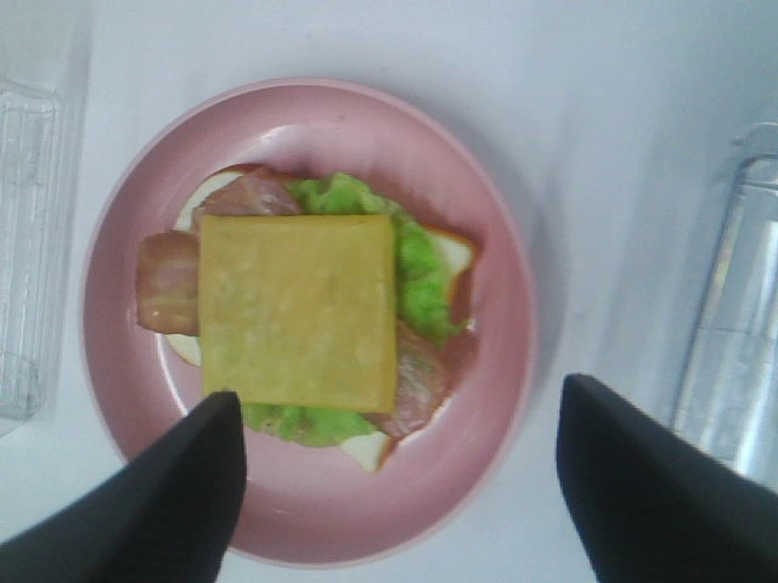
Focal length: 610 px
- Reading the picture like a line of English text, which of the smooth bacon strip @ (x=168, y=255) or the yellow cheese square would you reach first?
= the smooth bacon strip
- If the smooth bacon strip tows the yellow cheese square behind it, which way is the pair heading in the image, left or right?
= left
